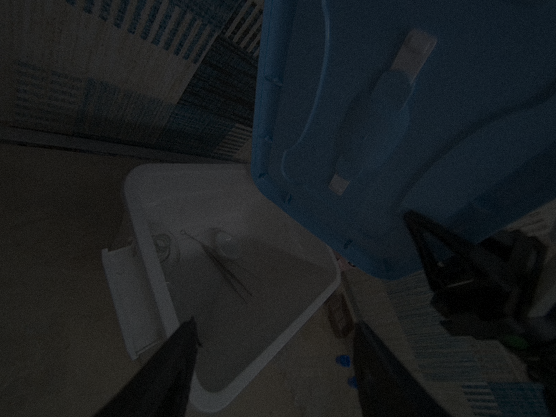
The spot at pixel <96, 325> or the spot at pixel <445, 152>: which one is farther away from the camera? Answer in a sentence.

Depth comparison of the spot at pixel <96, 325> and the spot at pixel <445, 152>: the farther is the spot at pixel <96, 325>.

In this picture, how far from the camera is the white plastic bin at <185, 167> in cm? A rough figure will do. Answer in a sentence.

Measured from the camera, the white plastic bin at <185, 167> is 28 cm away.

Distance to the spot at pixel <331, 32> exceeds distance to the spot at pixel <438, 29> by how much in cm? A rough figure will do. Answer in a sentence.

In this image, the spot at pixel <331, 32> is behind the spot at pixel <438, 29> by roughly 3 cm.

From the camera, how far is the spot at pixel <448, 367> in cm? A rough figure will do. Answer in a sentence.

The spot at pixel <448, 367> has a depth from the camera of 66 cm.

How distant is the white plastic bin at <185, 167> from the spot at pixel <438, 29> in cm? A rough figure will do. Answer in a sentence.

Between the spot at pixel <438, 29> and the white plastic bin at <185, 167>, the distance is 26 cm.

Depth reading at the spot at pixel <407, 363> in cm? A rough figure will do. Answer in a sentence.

The range from the camera to the spot at pixel <407, 363> is 72 cm.

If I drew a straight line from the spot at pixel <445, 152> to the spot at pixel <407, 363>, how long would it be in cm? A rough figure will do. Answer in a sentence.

The spot at pixel <445, 152> and the spot at pixel <407, 363> are 76 cm apart.

